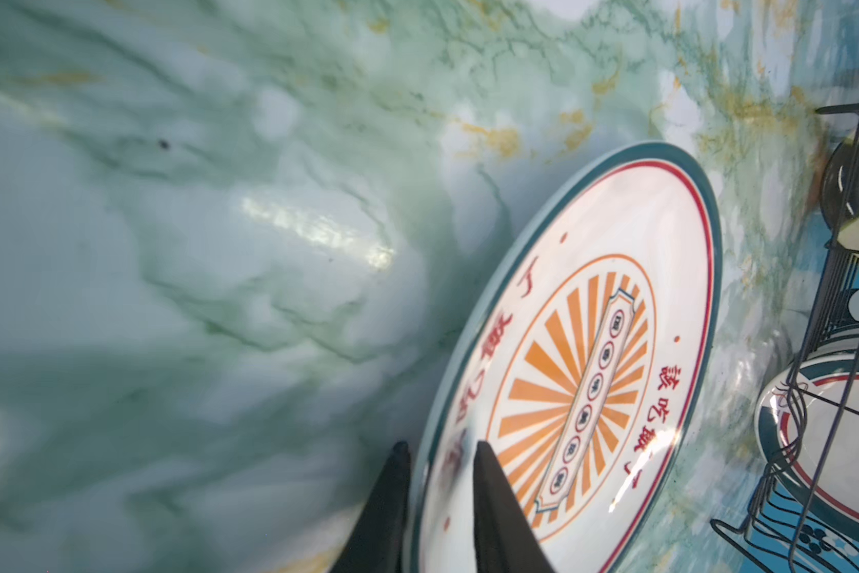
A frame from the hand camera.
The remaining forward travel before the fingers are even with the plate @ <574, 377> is 1.5in.
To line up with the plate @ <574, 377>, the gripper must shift right.
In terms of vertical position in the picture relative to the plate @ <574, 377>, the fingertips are further down.
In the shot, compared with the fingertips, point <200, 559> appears lower.
